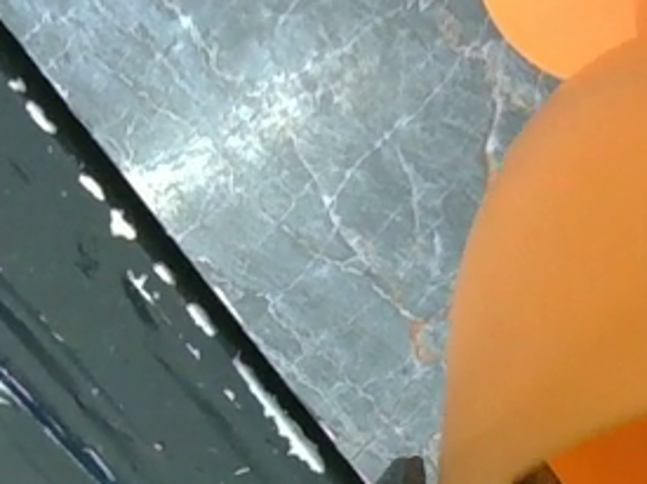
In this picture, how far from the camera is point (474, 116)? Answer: 26.0 centimeters.
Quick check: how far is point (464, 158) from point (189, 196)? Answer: 7.2 centimeters.
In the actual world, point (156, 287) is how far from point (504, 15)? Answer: 11.9 centimeters.
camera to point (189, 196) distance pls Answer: 27.7 centimeters.
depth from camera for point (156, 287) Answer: 28.9 centimeters.
